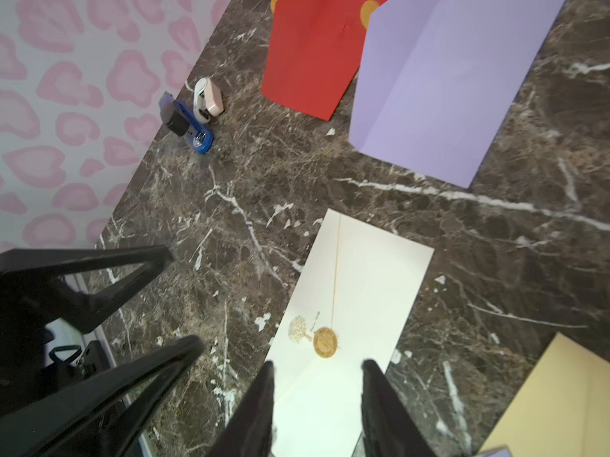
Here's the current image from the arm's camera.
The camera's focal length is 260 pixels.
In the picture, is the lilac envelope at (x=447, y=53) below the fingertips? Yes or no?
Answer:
no
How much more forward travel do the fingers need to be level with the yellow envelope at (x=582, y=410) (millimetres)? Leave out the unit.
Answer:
32
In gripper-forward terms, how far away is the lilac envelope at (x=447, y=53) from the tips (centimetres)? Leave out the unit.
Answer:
24.0
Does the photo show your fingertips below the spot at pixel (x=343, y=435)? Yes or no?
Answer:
no
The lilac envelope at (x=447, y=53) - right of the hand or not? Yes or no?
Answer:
yes
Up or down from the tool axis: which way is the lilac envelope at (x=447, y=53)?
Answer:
up
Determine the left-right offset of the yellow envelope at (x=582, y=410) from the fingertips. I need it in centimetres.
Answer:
right: 16.2
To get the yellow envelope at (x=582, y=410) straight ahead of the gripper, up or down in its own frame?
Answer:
down
